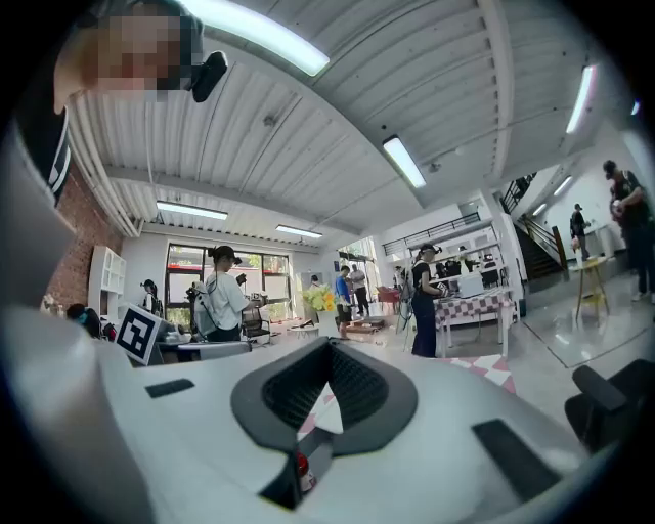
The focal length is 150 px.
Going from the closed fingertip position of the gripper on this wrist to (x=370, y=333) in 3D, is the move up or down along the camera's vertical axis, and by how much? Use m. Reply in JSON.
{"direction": "down", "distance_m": 1.777}

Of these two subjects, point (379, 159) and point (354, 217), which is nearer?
point (379, 159)

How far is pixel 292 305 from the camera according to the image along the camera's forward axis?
464.8 centimetres

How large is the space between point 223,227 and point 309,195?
2457 mm

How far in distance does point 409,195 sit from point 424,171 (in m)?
0.62

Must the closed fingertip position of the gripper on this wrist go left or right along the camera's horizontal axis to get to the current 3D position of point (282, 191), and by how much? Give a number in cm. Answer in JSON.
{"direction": "left", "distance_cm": 79.9}

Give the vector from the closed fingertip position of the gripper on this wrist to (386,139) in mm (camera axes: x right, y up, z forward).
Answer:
(672, 1382, 1317)

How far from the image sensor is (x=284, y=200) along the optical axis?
2878mm

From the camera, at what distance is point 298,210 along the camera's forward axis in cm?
323.0

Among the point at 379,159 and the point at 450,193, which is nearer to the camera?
the point at 379,159

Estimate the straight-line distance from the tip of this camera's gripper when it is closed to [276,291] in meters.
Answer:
4.77

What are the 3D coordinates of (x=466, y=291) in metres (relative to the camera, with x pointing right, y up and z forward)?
(1.636, -0.394, 1.433)

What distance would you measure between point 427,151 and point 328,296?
274.9 cm

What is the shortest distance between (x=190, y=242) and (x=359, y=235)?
479.6 centimetres

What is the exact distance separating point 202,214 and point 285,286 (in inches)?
123.16

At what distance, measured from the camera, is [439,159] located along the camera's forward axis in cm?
199.9

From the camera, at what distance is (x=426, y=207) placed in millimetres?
3350

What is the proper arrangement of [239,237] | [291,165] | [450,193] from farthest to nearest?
[239,237] → [450,193] → [291,165]

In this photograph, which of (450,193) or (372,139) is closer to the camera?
(372,139)

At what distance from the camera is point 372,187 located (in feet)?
9.05

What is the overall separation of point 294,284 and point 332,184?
314.5cm

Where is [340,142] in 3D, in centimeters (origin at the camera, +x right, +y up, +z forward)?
(17.4, 152.8, 176.7)

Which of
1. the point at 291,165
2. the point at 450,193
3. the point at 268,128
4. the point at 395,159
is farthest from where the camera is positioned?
the point at 450,193

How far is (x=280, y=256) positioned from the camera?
15.868 ft

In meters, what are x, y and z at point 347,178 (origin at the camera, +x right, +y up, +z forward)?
(0.350, 1.370, 2.484)

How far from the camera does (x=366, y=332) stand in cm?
351.0

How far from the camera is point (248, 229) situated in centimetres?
380.5
